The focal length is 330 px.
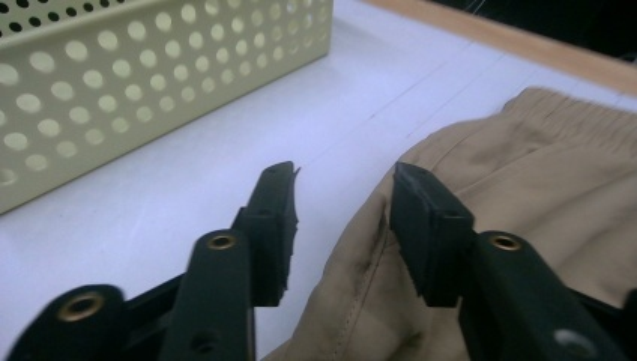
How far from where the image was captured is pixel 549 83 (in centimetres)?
25.7

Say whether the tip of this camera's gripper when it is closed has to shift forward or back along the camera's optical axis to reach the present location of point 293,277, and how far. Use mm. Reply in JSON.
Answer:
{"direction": "forward", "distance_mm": 42}

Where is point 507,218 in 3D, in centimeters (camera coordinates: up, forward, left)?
(-2.0, 16.7, -9.7)

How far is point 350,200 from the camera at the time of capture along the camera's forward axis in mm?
183

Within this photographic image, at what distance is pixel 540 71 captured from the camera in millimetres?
268

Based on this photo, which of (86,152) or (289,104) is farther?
(289,104)

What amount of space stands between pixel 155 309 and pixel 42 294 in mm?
129

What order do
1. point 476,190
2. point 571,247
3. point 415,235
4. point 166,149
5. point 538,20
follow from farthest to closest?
1. point 538,20
2. point 166,149
3. point 476,190
4. point 571,247
5. point 415,235

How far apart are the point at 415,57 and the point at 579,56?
171 mm

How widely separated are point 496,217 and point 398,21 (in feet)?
0.802

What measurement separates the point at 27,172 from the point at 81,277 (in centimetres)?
6.8

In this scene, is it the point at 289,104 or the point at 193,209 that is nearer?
the point at 193,209

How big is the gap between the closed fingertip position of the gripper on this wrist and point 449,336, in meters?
0.061

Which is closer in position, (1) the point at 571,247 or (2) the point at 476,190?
(1) the point at 571,247

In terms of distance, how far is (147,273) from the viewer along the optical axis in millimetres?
156

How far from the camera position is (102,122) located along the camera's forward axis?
184mm

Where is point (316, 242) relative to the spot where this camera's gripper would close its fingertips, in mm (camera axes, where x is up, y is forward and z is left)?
(-25, 54, 10)

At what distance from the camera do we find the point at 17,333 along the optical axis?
0.134m

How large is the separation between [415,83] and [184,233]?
200 mm

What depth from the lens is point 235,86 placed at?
234 mm

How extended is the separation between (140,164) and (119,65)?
0.059 m

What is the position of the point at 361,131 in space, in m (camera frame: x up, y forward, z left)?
(0.033, 0.221, -0.029)

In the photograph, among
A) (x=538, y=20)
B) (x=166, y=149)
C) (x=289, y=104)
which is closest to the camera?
(x=166, y=149)

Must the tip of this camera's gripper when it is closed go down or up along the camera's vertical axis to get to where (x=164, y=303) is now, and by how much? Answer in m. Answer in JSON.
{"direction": "down", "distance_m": 0.019}

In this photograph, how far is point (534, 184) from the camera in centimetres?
18.0

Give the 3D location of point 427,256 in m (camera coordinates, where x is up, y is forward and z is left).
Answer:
(-0.018, 0.077, -0.026)

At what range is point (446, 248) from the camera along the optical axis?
7.5cm
